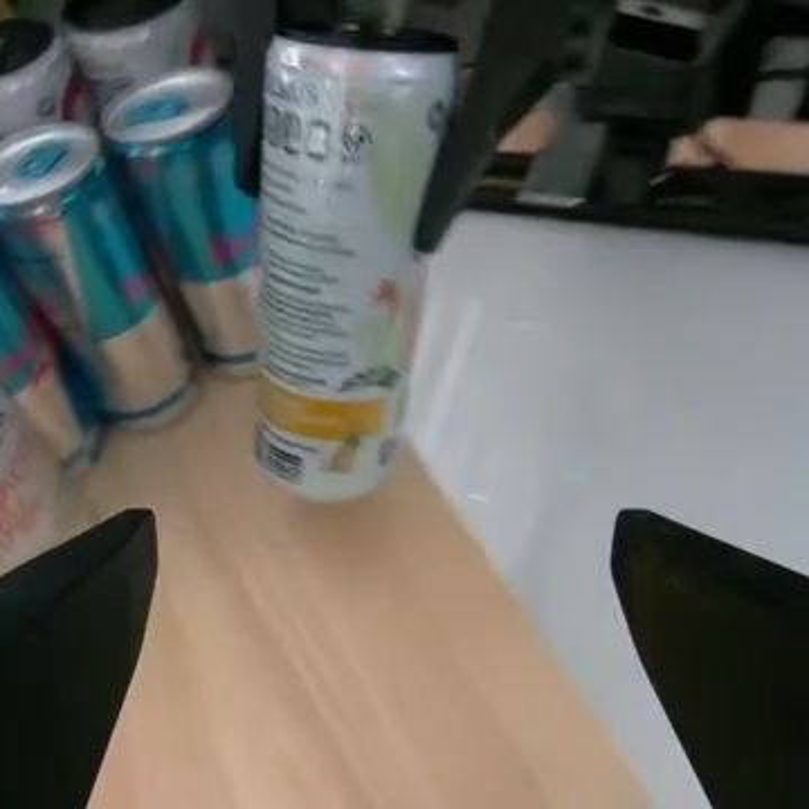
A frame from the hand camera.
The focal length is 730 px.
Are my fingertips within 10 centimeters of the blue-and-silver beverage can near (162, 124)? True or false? False
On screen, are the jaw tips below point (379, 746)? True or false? False
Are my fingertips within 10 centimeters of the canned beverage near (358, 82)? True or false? False
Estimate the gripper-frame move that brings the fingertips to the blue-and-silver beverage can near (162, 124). 6.7 centimeters to the left; 6.4 centimeters up; 19.7 centimeters forward
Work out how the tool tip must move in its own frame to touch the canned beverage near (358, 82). 0.1 centimeters to the right; 7.1 centimeters up; 11.0 centimeters forward
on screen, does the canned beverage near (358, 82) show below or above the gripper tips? Above
